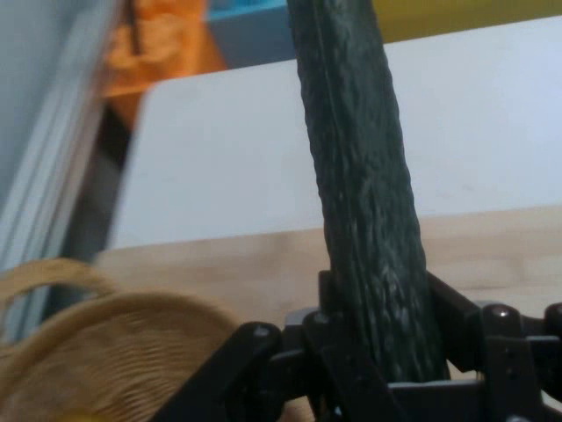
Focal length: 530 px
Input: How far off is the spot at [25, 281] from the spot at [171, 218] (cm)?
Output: The spot at [25, 281] lies at a distance from the spot at [171, 218] of about 16.0 cm.
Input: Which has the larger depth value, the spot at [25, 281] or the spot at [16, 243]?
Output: Of the pair the spot at [25, 281] and the spot at [16, 243], the one farther out is the spot at [16, 243].
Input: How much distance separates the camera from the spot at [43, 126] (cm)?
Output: In camera coordinates, the spot at [43, 126] has a depth of 62.9 cm.
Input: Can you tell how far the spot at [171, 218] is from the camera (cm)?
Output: The depth at the spot at [171, 218] is 52.3 cm.
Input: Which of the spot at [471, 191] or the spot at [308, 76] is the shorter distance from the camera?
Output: Of the spot at [471, 191] and the spot at [308, 76], the one in front from the camera's view is the spot at [308, 76].
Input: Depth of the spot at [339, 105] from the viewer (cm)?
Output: The spot at [339, 105] has a depth from the camera of 15.5 cm.
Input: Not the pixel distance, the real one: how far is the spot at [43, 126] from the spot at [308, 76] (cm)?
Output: distance from the spot at [43, 126] to the spot at [308, 76] is roughly 55.0 cm
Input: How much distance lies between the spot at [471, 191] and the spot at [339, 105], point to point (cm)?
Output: In the real scene, the spot at [471, 191] and the spot at [339, 105] are separated by 33.5 cm, point to point.
